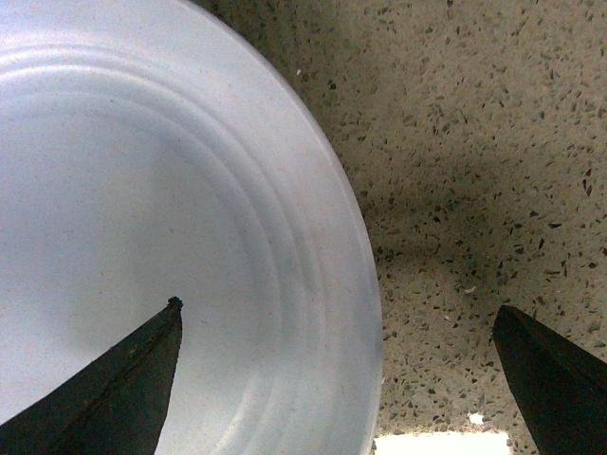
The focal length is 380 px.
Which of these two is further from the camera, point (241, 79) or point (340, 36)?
point (340, 36)

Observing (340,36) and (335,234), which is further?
(340,36)

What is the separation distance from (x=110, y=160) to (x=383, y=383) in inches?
4.64

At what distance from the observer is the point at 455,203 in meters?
0.127

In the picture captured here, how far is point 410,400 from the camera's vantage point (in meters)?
0.125

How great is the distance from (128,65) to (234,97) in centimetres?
3.8

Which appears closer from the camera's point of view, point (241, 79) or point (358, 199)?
point (241, 79)

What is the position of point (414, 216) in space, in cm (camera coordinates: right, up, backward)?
(3.8, 0.5, -12.7)

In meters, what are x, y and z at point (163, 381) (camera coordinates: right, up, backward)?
(-0.033, -0.036, -0.090)

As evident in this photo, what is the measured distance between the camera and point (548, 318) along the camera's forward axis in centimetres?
12.3

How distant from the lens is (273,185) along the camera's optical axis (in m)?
0.116

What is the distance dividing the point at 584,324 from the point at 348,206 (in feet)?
0.293

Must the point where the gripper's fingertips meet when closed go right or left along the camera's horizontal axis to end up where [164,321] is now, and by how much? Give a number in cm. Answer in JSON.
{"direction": "left", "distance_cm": 4.1}

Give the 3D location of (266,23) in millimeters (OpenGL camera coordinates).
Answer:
(-14, 75, -134)

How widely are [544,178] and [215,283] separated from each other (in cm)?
11.4

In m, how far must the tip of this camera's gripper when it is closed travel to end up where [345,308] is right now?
0.007

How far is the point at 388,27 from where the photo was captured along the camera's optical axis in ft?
0.431

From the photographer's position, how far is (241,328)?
122 mm

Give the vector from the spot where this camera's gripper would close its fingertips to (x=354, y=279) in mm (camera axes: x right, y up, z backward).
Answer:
(6, 9, -5)

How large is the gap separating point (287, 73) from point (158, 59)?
0.141 ft

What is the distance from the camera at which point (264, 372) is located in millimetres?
122

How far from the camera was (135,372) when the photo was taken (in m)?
0.077

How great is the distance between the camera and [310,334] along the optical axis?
0.374 ft

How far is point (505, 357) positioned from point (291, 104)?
88 mm

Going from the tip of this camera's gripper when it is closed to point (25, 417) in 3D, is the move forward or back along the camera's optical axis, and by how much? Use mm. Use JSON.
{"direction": "back", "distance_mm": 38}
